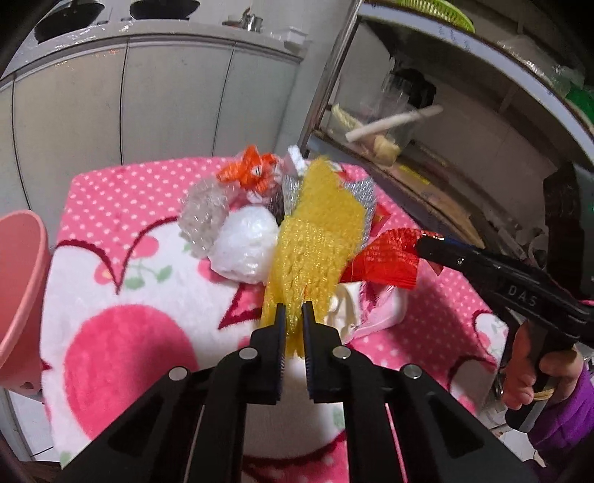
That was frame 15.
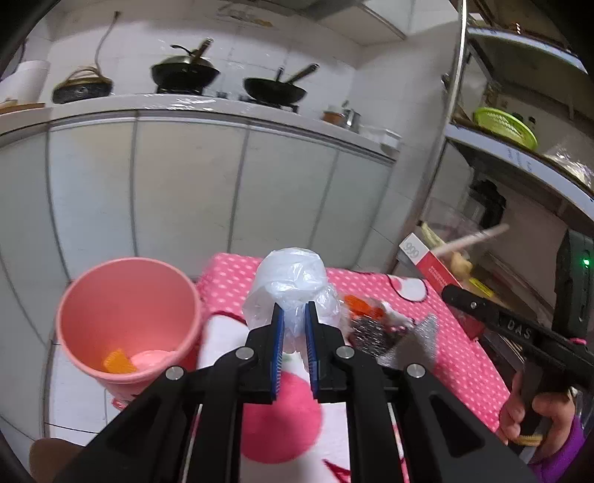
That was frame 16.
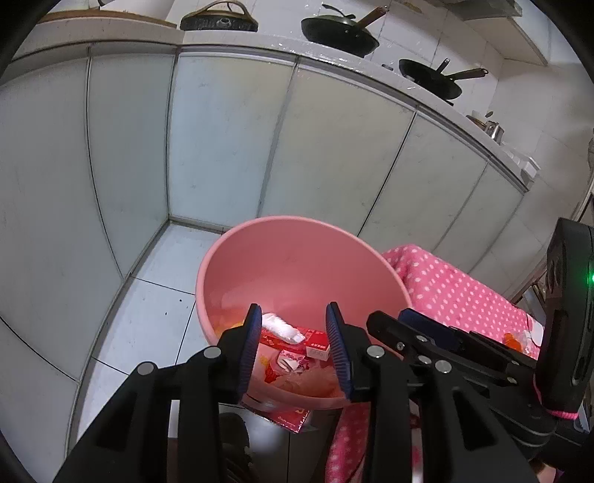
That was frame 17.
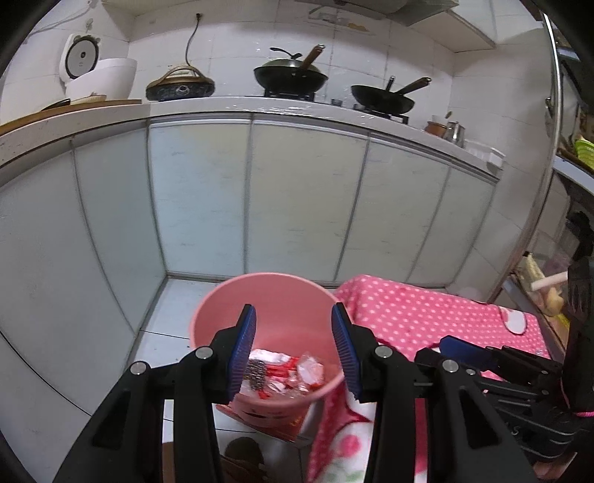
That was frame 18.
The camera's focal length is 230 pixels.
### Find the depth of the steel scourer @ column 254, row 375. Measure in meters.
0.380

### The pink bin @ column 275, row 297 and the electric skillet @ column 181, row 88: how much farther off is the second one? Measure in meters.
0.159

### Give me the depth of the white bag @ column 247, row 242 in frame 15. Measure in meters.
0.158

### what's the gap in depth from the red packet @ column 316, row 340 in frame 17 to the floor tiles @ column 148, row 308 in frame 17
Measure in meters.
0.258

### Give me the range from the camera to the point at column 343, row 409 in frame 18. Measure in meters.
0.222

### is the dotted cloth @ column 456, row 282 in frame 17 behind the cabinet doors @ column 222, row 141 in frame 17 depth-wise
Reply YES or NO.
NO.

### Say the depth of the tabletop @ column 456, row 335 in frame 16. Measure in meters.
0.361

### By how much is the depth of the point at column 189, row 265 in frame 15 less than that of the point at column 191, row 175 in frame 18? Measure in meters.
0.526

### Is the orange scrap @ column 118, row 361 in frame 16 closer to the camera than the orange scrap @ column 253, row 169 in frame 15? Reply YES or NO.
NO.

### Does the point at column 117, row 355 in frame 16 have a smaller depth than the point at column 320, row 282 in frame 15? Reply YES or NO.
NO.

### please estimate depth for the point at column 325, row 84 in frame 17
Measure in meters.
0.528

